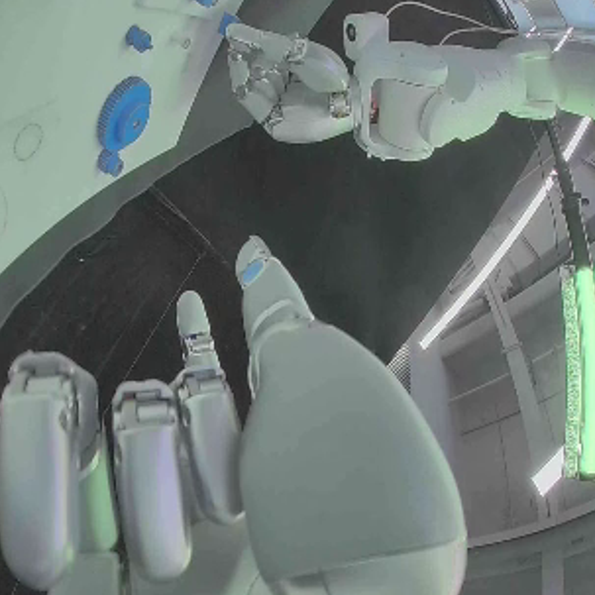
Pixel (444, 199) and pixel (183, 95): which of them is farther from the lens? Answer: pixel (444, 199)
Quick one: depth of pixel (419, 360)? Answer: 2306 millimetres
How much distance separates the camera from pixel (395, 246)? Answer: 1130 millimetres
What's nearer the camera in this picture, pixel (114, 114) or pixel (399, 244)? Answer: pixel (114, 114)
